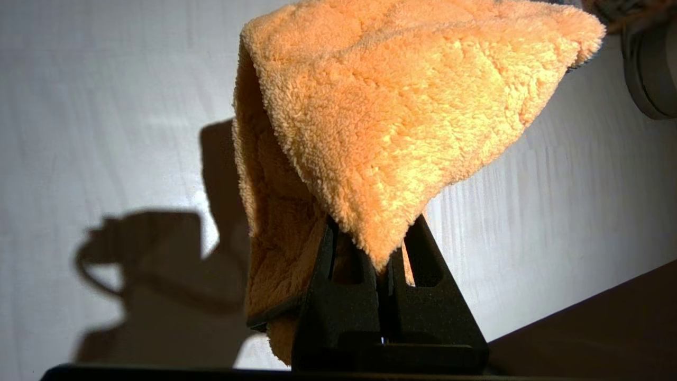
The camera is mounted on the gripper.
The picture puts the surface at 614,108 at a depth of 50.4 cm.
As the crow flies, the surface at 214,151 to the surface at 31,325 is 17.4 cm.
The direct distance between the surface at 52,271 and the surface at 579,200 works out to 57.6 cm.
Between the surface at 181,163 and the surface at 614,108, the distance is 58.8 cm.
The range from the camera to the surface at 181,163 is 27.9 cm.
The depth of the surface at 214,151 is 28.9 cm.
